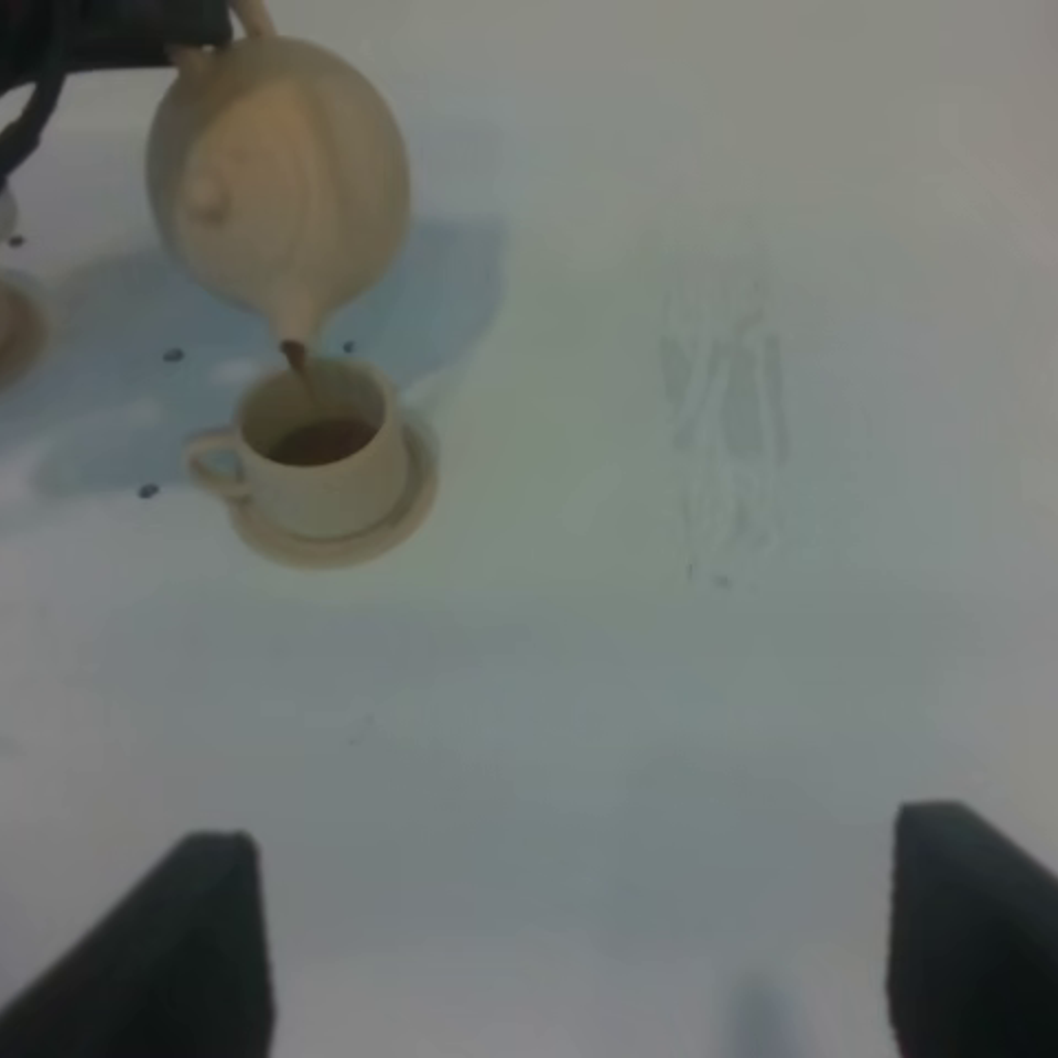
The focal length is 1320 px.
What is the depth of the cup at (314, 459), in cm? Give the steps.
True size ≈ 6.9 cm
Edges: (250, 519), (394, 385)
Apparent size = √((394 − 250)² + (519 − 385)²) = 197 px
Depth = focal length × true size ÷ apparent size = 1320 × 6.9 ÷ 197 = 46.2 cm
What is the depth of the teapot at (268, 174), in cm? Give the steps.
True size ≈ 7.6 cm
Edges: (192, 274), (351, 68)
Apparent size = √((351 − 192)² + (274 − 68)²) = 260 px
Depth = focal length × true size ÷ apparent size = 1320 × 7.6 ÷ 260 = 38.6 cm
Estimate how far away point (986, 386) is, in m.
0.486
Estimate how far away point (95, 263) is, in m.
0.569
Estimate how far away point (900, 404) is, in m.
0.484
